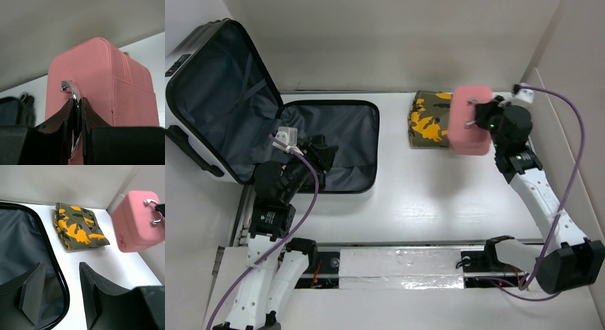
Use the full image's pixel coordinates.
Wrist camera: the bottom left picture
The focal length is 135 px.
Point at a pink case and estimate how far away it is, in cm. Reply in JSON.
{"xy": [140, 221], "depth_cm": 42.2}
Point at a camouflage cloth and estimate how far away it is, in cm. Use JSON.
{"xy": [78, 227], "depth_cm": 65.8}
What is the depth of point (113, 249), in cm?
75.7
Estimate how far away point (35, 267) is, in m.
0.12
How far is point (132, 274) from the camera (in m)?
0.70
